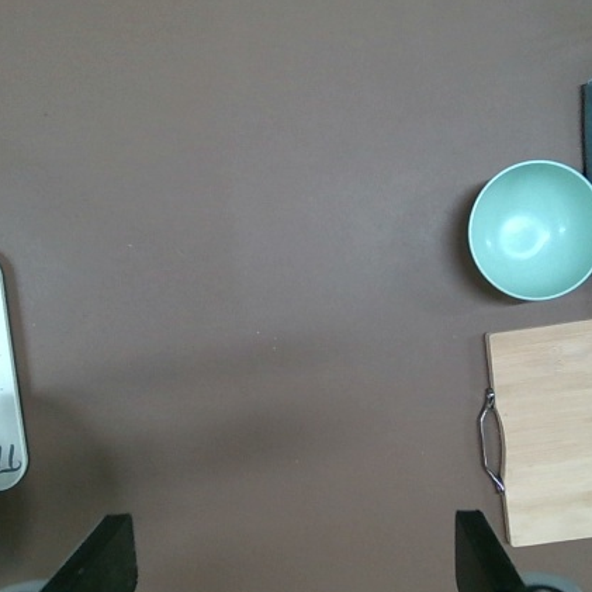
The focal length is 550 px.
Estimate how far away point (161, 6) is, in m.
0.56
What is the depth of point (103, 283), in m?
0.58
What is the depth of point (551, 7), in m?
0.56
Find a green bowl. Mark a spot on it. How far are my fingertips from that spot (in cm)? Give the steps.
Where the fingertips would meet: pixel (296, 520), depth: about 16.4 cm
Green bowl: pixel (536, 229), depth: about 56.4 cm
Forward = object depth - fingertip depth = 56.4 - 16.4 = 40.0 cm
Right of the fingertips: about 22.3 cm
Down from the fingertips: about -15.6 cm
Straight-line distance = sqrt(forward^2 + right^2 + down^2) = sqrt(40.0^2 + 22.3^2 + (-15.6)^2) = 48.4 cm
